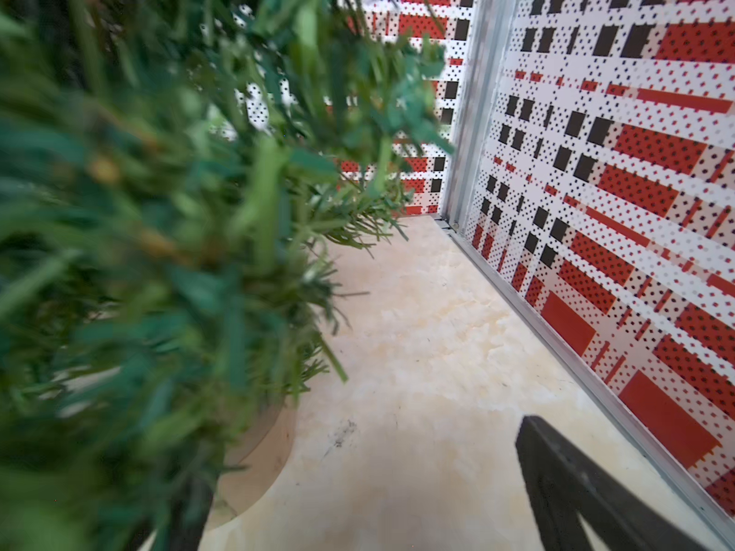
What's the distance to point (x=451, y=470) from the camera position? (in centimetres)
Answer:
21.1 cm
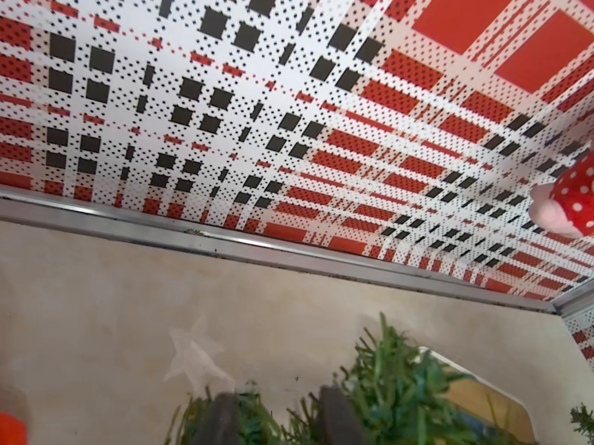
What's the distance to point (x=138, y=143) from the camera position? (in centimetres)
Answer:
39.0 cm
